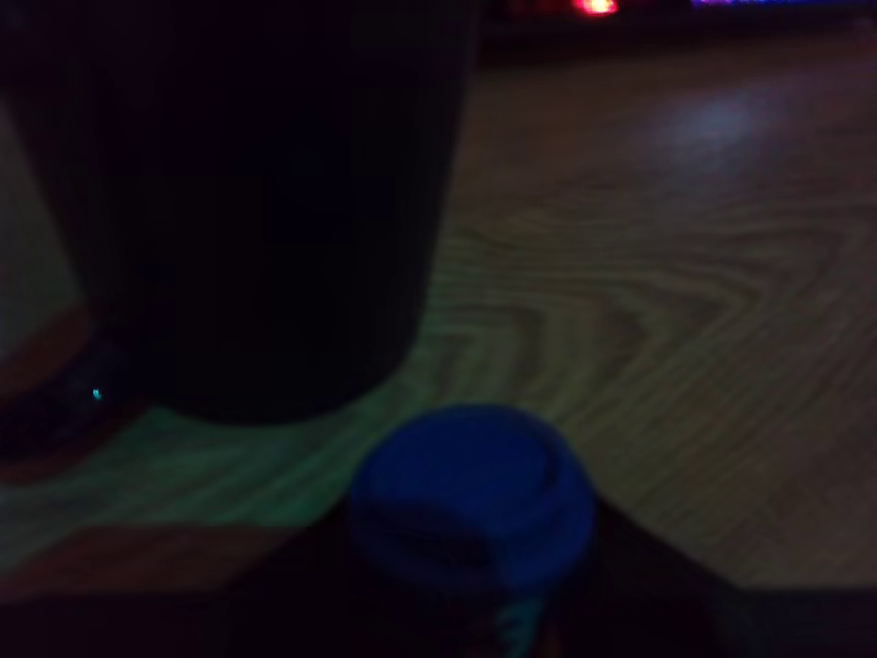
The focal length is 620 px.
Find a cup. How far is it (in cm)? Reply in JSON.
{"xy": [273, 207], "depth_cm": 9.5}
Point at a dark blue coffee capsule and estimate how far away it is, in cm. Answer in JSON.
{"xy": [473, 499], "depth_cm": 8.4}
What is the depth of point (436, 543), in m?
0.08
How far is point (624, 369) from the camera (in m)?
0.16
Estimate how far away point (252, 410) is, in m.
0.13
